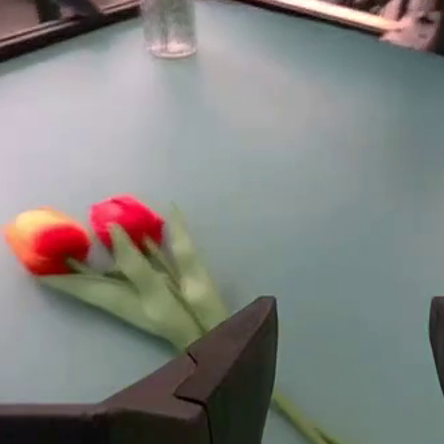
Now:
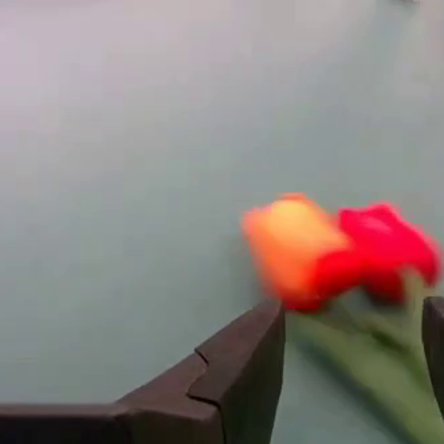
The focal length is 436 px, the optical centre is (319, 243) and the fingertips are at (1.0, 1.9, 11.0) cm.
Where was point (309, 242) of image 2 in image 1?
[36, 226]
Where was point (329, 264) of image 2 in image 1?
[45, 238]
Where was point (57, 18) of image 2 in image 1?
out of view
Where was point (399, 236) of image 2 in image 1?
[128, 212]
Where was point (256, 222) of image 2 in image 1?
[10, 229]
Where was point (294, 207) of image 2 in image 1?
[34, 211]
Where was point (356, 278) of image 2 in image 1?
[77, 240]
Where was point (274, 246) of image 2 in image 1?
[18, 240]
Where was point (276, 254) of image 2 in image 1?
[19, 245]
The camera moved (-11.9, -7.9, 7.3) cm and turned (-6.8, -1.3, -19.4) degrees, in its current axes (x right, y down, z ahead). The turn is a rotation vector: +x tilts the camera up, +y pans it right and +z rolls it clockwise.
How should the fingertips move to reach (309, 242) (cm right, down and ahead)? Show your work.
Match in image 1: (36, 226)
Lens distortion: small
Without the rotation = (36, 226) rotated by (6.8, 1.3, 19.4) degrees = (74, 82)
Parallax in x = 74 - 309 = -235 px
Pixels from centre = 74 - 319 = -245 px
Depth = (focal length * move right - pixels from centre * move ahead) / parallax = (436 * (-11.9) - (-245) * 7.3) / (-235) = (-5188.4 - (-1788.5)) / (-235) = -3399.9 / (-235) = 14.5 cm
Right of the camera = (x - centre x) * depth / focal length = (309 - 319) * 14.5 / 436 = -0.3 cm
Down from the camera = (y - centre y) * depth / focal length = (242 - 243) * 14.5 / 436 = 0.0 cm
Offset = (right, down, depth) - fingertips = (-0.3, 0.0, 14.5) - (1.0, 1.9, 11.0) = (-1.3, -1.9, 3.5) cm
If I closed now, would that point be between the fingertips? no
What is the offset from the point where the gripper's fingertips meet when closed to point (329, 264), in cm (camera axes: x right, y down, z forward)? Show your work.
Match in image 1: (45, 238)
Lens distortion: small
Without the rotation = (45, 238) rotated by (6.8, 1.3, 19.4) degrees = (79, 97)
Parallax in x = 79 - 329 = -250 px
Pixels from centre = 79 - 319 = -240 px
Depth = (focal length * move right - pixels from centre * move ahead) / parallax = (436 * (-11.9) - (-240) * 7.3) / (-250) = (-5188.4 - (-1752)) / (-250) = -3436.4 / (-250) = 13.7 cm
Right of the camera = (x - centre x) * depth / focal length = (329 - 319) * 13.7 / 436 = 0.3 cm
Down from the camera = (y - centre y) * depth / focal length = (264 - 243) * 13.7 / 436 = 0.7 cm
Offset = (right, down, depth) - fingertips = (0.3, 0.7, 13.7) - (1.0, 1.9, 11.0) = (-0.7, -1.2, 2.7) cm
If I closed now, would that point be between the fingertips? no
